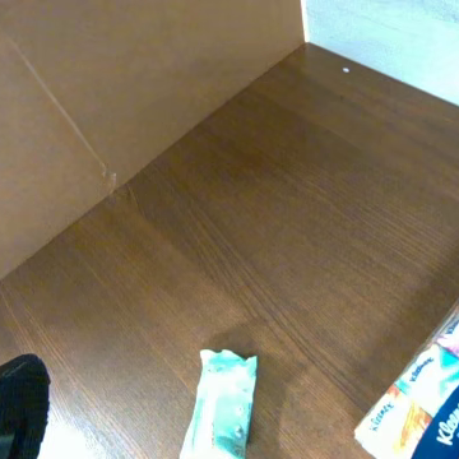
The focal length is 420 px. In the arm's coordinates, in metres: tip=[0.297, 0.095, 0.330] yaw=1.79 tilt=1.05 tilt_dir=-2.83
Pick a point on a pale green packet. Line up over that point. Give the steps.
Pale green packet: pixel (216, 440)
Where the gripper would land: below the picture
Error right in the picture ≈ -0.100 m
Error up in the picture ≈ 0.022 m
Picture right, in the arm's axes = (cos(yaw), sin(yaw)) = (cos(1.79), sin(1.79)) = (-0.217, 0.976)
Picture up, in the arm's axes = (-sin(yaw), cos(yaw)) = (-0.976, -0.217)
Move = error right × picture right + error up × picture up = -0.100 × (-0.217, 0.976) + 0.022 × (-0.976, -0.217) = (0.000, -0.102) m
Target = tip + move = (0.297, 0.095) + (0.000, -0.102) = (0.297, -0.007) m
Length of the move = √(0.000² + (-0.102)²) = 0.102 m
Lined up to begin with (within 0.02 m)? 0.102 ≥ 0.02, so no
